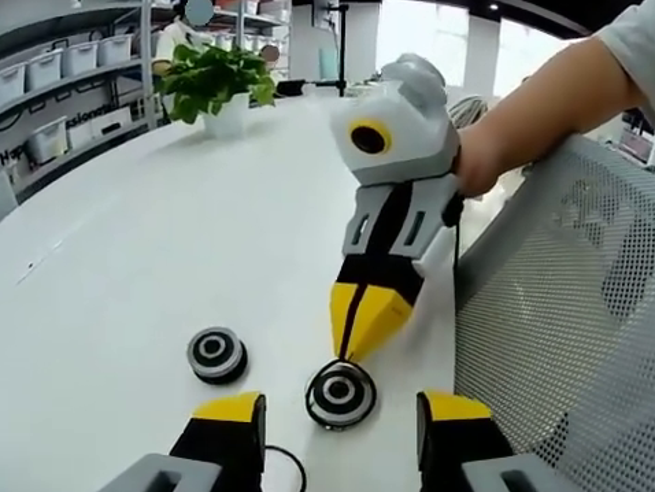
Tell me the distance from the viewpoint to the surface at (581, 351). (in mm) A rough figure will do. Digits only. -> 120
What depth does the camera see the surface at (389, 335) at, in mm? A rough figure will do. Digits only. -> 161
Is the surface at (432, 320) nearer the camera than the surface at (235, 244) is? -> Yes.
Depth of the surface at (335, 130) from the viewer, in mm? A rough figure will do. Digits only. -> 183
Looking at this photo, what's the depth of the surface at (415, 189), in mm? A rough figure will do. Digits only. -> 187
